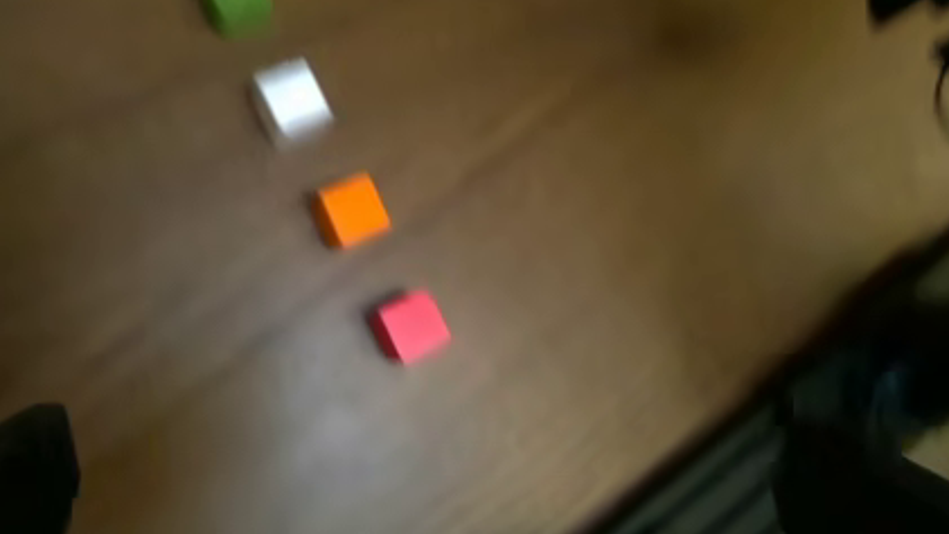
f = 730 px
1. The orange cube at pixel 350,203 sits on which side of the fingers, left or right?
Should be left.
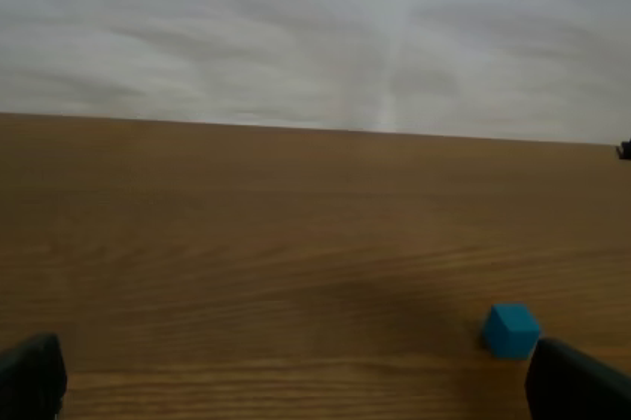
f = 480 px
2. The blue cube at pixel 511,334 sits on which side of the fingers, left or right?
Should be right.
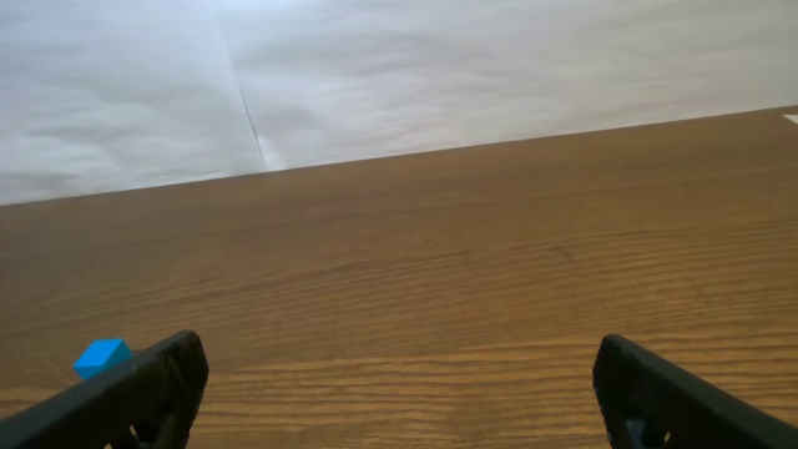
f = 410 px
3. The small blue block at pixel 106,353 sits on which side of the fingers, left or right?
Should be left.
